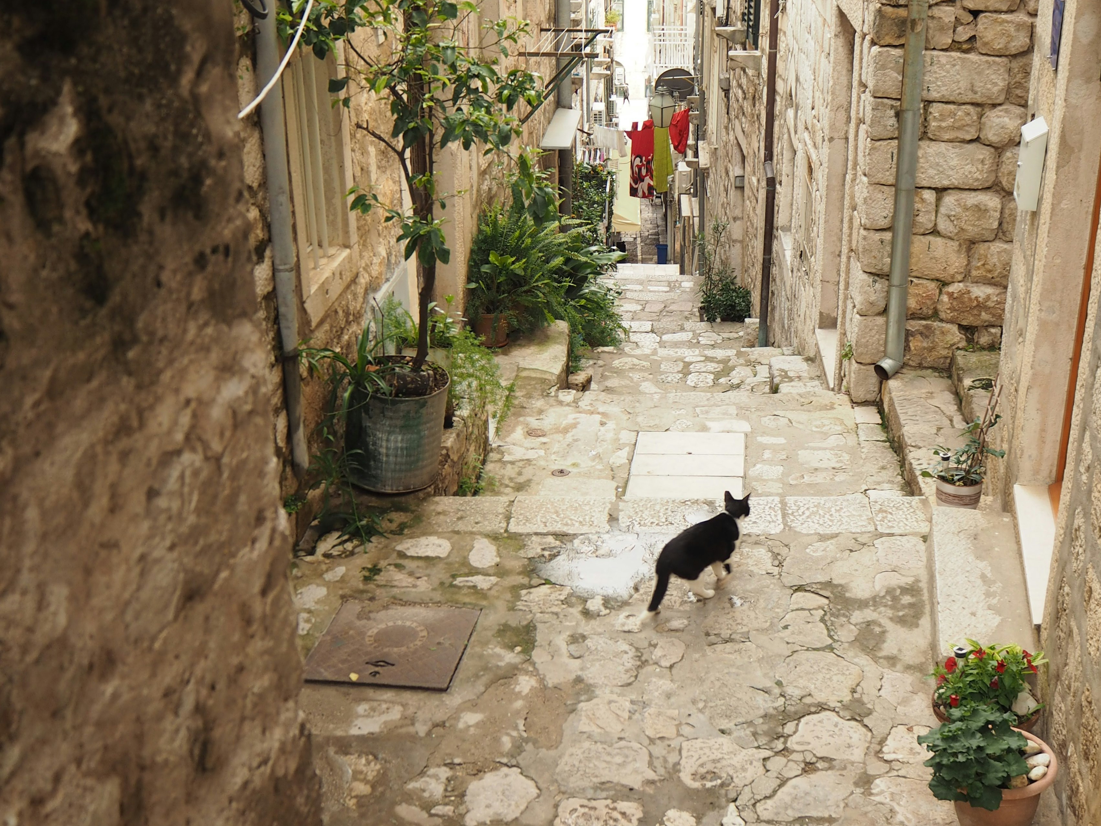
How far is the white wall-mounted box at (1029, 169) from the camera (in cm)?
459.8
